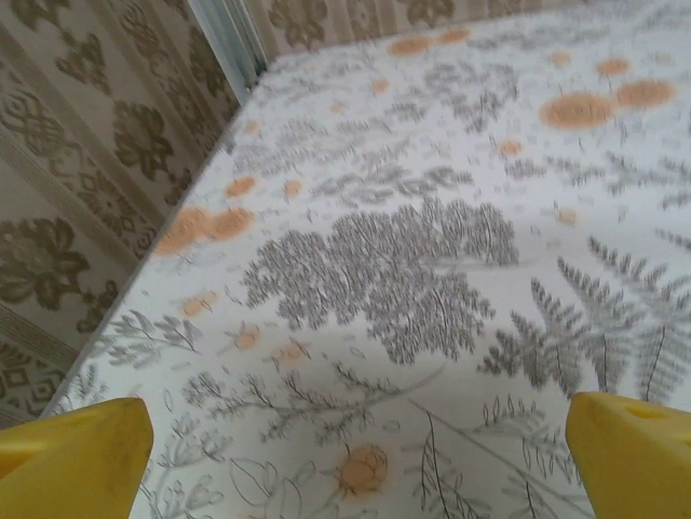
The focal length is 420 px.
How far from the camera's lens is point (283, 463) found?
0.18 metres

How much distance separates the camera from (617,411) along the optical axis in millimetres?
78

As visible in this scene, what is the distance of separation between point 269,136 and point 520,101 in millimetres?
198

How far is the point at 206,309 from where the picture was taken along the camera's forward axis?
24.7cm

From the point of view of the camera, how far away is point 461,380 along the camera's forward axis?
0.593ft

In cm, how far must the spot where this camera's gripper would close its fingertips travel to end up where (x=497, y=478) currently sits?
9.3

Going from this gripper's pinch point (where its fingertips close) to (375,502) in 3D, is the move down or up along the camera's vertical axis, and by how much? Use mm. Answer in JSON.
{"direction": "down", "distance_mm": 58}

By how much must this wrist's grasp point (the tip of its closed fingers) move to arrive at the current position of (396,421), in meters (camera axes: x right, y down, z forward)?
(0.018, 0.034, 0.084)

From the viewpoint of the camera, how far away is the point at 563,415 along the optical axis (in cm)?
16.1

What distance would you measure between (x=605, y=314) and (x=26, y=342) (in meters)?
0.35

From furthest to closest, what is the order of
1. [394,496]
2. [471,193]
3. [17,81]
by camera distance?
[17,81]
[471,193]
[394,496]

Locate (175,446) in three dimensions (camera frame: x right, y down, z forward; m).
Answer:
(-0.082, 0.088, 0.197)

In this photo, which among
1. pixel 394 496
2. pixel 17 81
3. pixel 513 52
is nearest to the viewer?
pixel 394 496

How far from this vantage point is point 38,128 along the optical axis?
0.955ft

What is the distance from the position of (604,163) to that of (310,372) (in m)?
0.20

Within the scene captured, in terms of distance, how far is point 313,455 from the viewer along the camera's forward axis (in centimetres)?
17.7

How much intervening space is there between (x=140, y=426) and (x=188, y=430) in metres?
0.12

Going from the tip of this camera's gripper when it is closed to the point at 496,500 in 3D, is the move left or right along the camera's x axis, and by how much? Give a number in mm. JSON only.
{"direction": "right", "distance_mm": 51}

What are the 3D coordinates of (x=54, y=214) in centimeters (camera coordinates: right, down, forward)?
(-21.4, -3.3, 30.3)

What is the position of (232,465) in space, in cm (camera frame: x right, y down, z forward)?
(-5.1, 9.0, 18.4)

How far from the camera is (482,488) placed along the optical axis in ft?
0.50

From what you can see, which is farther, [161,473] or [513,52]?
[513,52]

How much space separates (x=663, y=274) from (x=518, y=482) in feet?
0.37

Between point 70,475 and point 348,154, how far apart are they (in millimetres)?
267

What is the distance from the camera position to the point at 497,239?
0.22 m

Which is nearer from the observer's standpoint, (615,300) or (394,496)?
(394,496)

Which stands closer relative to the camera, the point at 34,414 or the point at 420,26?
the point at 34,414
